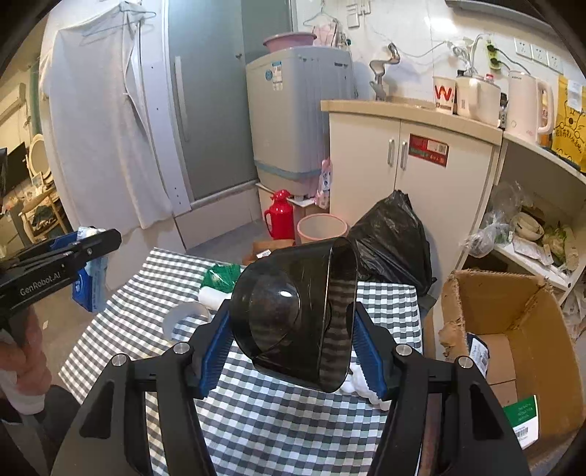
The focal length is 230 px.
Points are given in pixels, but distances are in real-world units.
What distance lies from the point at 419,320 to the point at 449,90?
0.693 metres

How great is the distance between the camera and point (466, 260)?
832 mm

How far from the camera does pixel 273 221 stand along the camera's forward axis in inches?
44.27

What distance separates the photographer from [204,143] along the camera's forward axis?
113.9 centimetres

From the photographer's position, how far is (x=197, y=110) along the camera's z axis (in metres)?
1.007

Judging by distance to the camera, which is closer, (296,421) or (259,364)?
(259,364)

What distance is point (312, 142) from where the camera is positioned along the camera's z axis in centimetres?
98.9

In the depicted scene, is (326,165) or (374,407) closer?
(374,407)

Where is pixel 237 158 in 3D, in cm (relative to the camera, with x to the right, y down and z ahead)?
(-34.3, -54.3, 130.8)

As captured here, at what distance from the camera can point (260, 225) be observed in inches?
60.94

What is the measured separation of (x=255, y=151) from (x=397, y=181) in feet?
2.870

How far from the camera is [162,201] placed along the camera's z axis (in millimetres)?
1073

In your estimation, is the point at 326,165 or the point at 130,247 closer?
the point at 326,165

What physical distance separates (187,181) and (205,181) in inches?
4.63

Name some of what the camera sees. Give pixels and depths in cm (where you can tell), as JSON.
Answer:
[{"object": "table", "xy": [256, 420], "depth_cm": 20.3}, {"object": "cardboard box", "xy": [513, 329]}, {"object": "dark cup", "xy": [296, 314], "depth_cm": 9.2}]

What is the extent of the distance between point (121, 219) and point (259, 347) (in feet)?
4.125

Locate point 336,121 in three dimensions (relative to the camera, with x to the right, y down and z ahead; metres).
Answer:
(0.183, -0.526, 0.843)

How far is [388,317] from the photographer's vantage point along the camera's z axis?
30.7 cm
